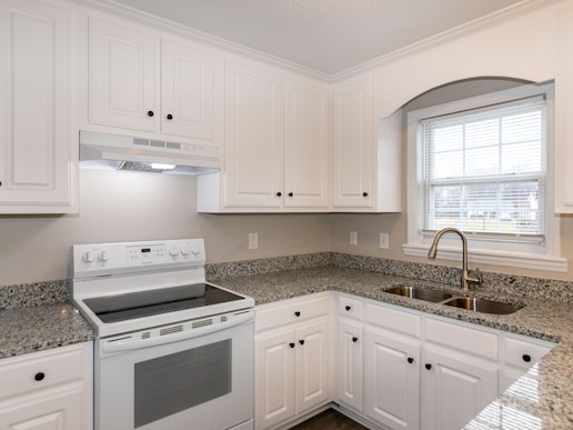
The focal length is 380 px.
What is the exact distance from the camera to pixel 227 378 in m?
1.90

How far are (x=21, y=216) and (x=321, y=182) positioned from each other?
1894 mm

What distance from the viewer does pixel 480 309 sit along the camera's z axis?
7.25 ft

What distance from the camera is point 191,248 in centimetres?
235

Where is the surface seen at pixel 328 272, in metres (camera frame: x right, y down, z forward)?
(0.32, 0.45, 2.91)

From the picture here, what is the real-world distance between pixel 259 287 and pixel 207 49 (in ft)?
4.83

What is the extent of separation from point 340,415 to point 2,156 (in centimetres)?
241

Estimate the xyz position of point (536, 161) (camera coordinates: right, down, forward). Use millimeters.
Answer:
(1442, -307, 2209)

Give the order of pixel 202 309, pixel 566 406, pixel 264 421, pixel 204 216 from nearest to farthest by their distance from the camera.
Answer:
1. pixel 566 406
2. pixel 202 309
3. pixel 264 421
4. pixel 204 216

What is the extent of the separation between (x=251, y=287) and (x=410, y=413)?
1.14 metres

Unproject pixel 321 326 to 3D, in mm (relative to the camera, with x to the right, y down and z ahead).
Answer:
(224, 718, 2422)

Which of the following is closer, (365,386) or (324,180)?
(365,386)

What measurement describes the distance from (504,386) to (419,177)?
1467 mm

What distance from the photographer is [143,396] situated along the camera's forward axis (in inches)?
63.8

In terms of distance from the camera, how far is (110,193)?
2.16 metres

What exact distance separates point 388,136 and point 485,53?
77 cm

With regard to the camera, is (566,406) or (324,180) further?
(324,180)

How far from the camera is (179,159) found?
1.99 m

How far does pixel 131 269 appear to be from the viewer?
6.84ft

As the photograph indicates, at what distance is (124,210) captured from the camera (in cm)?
221

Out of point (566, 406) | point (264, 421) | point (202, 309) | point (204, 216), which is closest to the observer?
point (566, 406)

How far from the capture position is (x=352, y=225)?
124 inches
